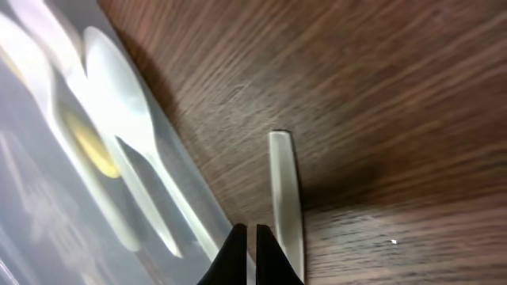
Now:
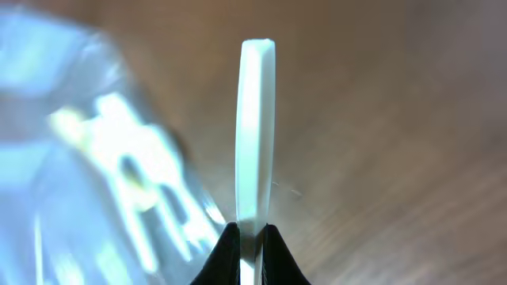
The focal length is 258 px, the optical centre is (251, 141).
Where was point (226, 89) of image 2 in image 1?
out of view
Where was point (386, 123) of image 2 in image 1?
out of view
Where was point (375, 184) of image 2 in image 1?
out of view
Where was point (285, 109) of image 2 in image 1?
[431, 39]
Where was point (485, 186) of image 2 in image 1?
out of view
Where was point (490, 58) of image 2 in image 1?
out of view
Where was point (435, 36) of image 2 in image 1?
out of view
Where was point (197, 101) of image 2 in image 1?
out of view
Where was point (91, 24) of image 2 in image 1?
out of view
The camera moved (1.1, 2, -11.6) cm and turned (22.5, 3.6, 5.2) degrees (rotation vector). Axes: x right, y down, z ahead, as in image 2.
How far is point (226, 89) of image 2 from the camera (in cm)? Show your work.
Same point in image 1: out of view, so can't triangulate
Estimated depth ≈ 20.1 cm
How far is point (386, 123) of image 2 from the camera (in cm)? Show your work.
Same point in image 1: out of view, so can't triangulate
Estimated depth ≈ 15.3 cm
